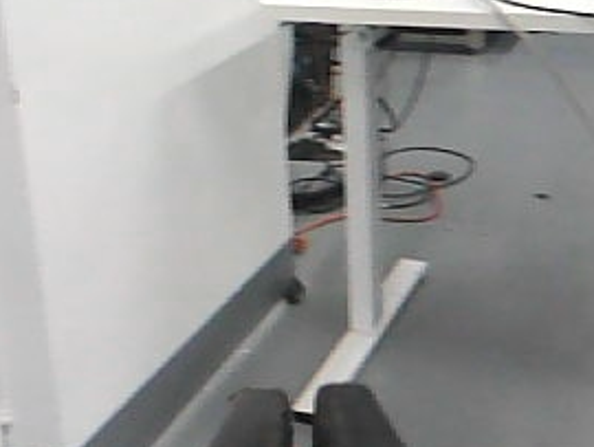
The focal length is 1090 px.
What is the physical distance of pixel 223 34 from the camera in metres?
1.955

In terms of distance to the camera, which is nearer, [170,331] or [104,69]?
[104,69]

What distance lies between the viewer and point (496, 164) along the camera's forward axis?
318.2 cm

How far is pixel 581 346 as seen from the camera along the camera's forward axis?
216.4 cm

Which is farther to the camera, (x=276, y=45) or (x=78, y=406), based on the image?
(x=276, y=45)

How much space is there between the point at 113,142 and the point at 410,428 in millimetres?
724

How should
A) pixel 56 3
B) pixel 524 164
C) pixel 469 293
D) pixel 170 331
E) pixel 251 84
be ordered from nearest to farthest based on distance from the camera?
pixel 56 3
pixel 170 331
pixel 251 84
pixel 469 293
pixel 524 164

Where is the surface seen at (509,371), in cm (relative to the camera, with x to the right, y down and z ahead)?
(40.3, 28.1, 208.7)

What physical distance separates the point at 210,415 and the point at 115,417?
0.260m

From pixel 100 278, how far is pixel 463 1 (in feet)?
2.305

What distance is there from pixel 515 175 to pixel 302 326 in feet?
3.542

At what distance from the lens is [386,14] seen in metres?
1.657

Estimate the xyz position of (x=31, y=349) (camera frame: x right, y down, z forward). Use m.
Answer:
(-0.384, 0.181, 1.576)

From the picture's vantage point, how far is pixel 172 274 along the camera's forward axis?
1875 millimetres

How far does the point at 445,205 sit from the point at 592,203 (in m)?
0.388

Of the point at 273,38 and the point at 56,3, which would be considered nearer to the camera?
the point at 56,3

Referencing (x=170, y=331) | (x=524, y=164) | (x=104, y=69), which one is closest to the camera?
(x=104, y=69)

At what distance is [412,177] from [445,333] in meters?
0.932

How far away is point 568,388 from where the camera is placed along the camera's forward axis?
6.640 ft

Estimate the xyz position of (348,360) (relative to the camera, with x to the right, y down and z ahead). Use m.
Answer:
(0.097, 0.260, 2.077)

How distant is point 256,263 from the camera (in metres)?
2.209

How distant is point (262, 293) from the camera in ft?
7.367

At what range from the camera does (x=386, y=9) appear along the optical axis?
1.657 metres
